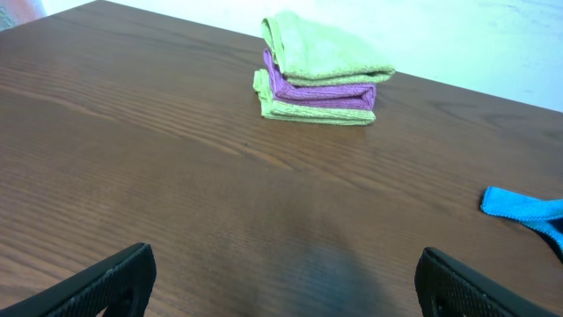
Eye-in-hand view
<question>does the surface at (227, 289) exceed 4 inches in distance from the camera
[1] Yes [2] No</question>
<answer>1</answer>
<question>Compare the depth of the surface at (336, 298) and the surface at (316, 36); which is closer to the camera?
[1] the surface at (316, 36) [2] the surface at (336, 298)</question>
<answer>2</answer>
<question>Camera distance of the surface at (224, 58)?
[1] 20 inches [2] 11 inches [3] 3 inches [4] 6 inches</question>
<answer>1</answer>
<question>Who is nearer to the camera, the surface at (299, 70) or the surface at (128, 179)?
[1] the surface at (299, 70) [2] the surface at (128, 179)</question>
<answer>2</answer>
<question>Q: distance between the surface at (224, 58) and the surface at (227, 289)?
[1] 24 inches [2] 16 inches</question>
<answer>2</answer>
